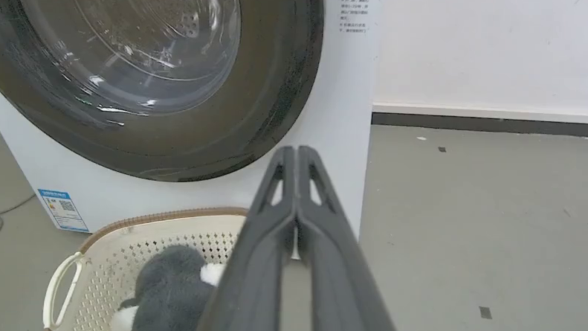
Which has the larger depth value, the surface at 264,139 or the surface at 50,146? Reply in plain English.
The surface at 50,146 is farther.

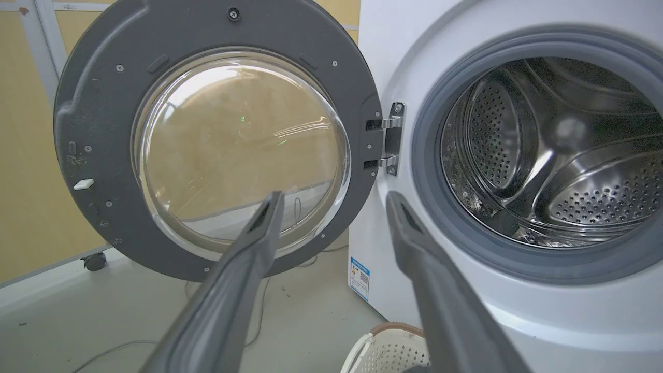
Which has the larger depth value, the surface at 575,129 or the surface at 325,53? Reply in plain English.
The surface at 575,129 is farther.

